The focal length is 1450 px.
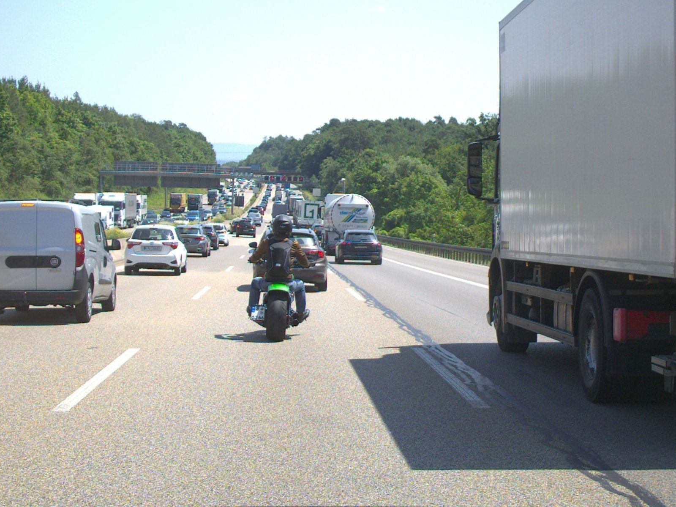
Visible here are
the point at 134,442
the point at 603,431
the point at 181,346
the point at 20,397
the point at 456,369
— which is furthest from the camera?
the point at 181,346

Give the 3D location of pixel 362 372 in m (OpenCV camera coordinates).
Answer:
(0.26, 1.24, 15.33)

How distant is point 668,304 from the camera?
1148 centimetres

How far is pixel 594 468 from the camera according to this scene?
9.36 metres

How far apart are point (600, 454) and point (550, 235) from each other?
4.86 metres

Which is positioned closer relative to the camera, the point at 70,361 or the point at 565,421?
the point at 565,421

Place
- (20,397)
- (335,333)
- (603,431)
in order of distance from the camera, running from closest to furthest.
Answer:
(603,431) < (20,397) < (335,333)

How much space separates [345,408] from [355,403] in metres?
0.42

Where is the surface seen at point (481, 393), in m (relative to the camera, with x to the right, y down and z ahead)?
(1.33, 1.29, 13.45)

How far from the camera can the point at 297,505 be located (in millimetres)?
7989

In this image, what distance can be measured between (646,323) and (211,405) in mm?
3787

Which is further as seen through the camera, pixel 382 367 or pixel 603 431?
pixel 382 367

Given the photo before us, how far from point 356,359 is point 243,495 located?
862cm

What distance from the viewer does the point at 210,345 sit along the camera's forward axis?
18423 millimetres

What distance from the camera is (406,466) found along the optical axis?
9333 millimetres

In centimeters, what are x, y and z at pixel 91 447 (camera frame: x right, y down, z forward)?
(-171, 133, 998)

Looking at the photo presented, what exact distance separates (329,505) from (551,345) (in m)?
8.95

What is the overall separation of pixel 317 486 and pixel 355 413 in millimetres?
3368

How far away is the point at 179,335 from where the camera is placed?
1998cm

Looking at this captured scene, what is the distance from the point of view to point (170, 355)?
1708cm

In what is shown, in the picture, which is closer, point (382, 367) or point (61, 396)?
point (61, 396)

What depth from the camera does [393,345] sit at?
18886 mm

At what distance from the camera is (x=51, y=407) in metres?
12.1
